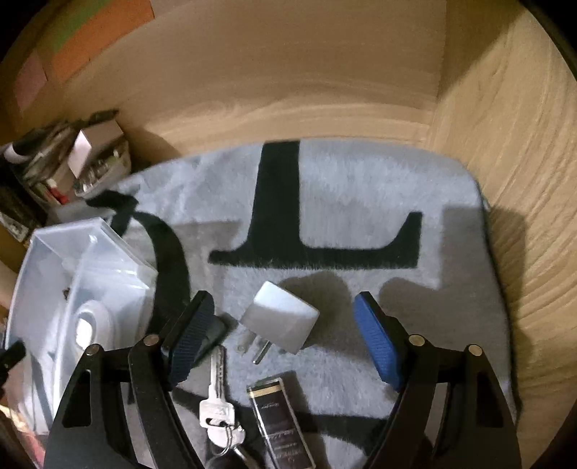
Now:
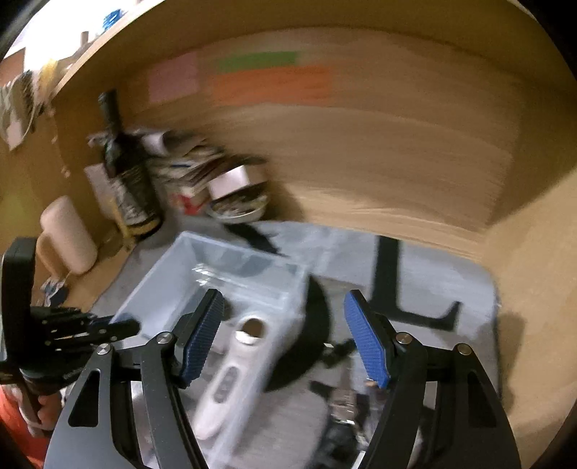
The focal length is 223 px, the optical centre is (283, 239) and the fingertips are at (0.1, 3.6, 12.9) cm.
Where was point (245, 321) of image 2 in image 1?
[77, 317]
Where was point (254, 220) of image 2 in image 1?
[115, 182]
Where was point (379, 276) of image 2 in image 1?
[263, 198]
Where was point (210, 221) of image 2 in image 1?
[79, 203]
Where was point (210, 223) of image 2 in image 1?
[79, 205]
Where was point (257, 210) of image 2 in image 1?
[113, 170]
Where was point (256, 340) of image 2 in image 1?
[94, 338]
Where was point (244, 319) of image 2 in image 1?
[77, 315]
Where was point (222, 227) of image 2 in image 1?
[89, 205]
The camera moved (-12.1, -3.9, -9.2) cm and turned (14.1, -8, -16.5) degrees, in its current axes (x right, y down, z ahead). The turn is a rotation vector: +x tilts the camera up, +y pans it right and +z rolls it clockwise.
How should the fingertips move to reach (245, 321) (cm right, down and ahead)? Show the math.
In image 1: (77, 317)
Lens distortion: too large to triangulate
Depth ≈ 21.1 cm
Right of the camera ≈ -3.9 cm
Down from the camera ≈ 8.3 cm
Offset = (right, down, depth) − fingertips = (-3.9, 8.3, 21.1) − (0.1, 3.6, 12.9) = (-4.0, 4.7, 8.2) cm
Is that point where the fingertips would close? no
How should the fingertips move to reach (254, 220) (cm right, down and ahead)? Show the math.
In image 1: (115, 182)
Lens distortion: too large to triangulate
Depth ≈ 37.3 cm
Right of the camera = (x − centre x) × depth ÷ focal length = (254 − 283) × 37.3 ÷ 223 = -4.9 cm
Down from the camera = (y − centre y) × depth ÷ focal length = (220 − 239) × 37.3 ÷ 223 = -3.2 cm
Offset = (right, down, depth) − fingertips = (-4.9, -3.2, 37.3) − (0.1, 3.6, 12.9) = (-5.0, -6.8, 24.4) cm
Is that point where the fingertips would close? no
